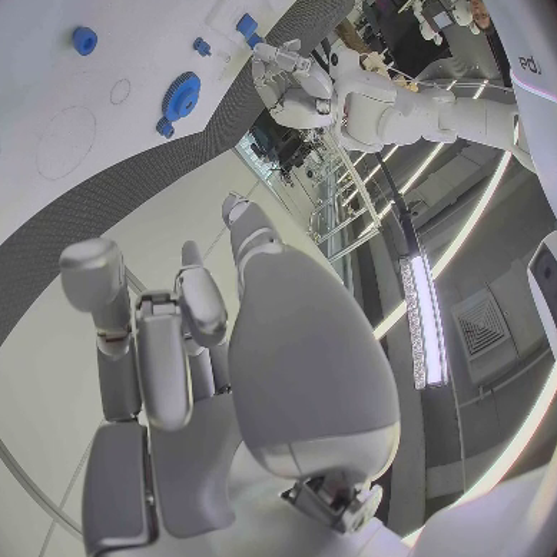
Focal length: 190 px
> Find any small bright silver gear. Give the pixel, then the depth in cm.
not in frame
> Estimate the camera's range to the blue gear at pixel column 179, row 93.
17.5 centimeters
